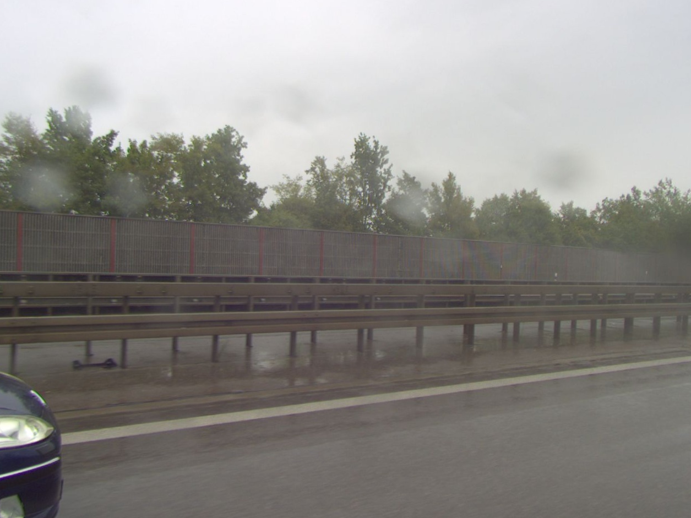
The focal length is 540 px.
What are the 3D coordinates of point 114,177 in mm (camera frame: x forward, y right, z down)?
(25973, -11394, -3865)

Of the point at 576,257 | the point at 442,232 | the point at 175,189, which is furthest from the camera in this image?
the point at 576,257

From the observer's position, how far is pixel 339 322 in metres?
8.81

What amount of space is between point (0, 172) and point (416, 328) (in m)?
24.6

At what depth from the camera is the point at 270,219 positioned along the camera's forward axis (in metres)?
31.6

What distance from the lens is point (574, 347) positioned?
10557mm

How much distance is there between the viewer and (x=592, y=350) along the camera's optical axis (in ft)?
33.6

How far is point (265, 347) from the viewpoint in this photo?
27.9 ft

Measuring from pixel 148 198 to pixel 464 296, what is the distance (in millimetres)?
20258

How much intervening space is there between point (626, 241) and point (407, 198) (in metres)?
23.5

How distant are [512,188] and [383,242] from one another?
61.3 ft

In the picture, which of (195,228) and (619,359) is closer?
(619,359)

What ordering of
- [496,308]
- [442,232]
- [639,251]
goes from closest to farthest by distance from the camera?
[496,308] < [442,232] < [639,251]

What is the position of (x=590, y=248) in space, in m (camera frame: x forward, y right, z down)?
(48.74, 21.11, -0.86)

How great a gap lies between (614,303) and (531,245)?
105 ft

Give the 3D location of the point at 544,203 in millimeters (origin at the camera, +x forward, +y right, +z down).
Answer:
(48000, 16960, -4566)

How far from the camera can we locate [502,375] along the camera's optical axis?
24.8 ft

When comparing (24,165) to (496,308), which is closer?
(496,308)

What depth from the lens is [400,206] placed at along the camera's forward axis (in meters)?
40.2

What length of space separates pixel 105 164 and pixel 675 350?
87.4 ft

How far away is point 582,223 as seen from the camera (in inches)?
2121

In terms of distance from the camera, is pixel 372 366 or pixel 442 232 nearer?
pixel 372 366

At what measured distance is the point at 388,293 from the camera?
11694 millimetres
